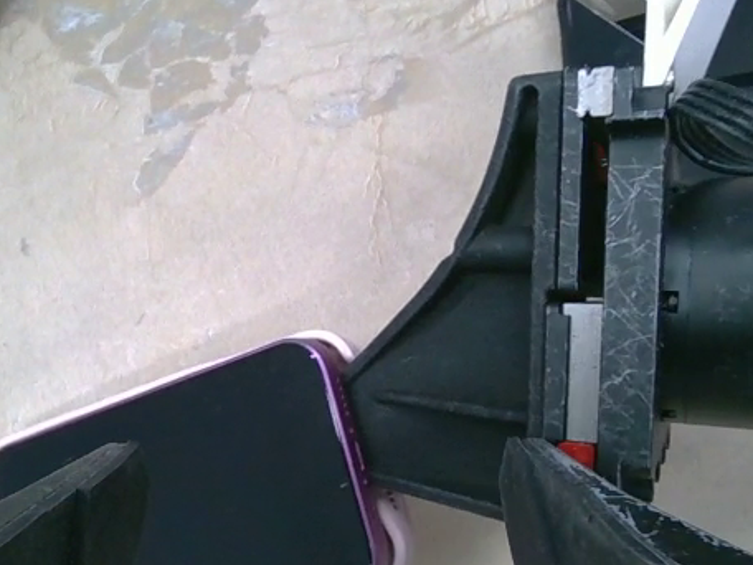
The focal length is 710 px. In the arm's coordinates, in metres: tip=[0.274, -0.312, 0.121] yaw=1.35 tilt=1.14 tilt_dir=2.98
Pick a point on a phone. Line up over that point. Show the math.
Phone: pixel (273, 537)
Spot straight below the gripper: (351, 476)
Offset right in the image ≈ -0.023 m
Offset up in the image ≈ -0.014 m
Image right, in the arm's axes = (cos(yaw), sin(yaw)) = (cos(1.35), sin(1.35)) = (0.219, 0.976)
Image up, in the arm's axes = (-sin(yaw), cos(yaw)) = (-0.976, 0.219)
Move = offset right × image right + offset up × image up = -0.023 × (0.219, 0.976) + (-0.014) × (-0.976, 0.219) = (0.009, -0.026) m
Goal = tip + move = (0.274, -0.312) + (0.009, -0.026) = (0.283, -0.338) m
Distance to move = √(0.009² + (-0.026)²) = 0.028 m
Lined up already (within 0.02 m)? 0.028 ≥ 0.02, so no
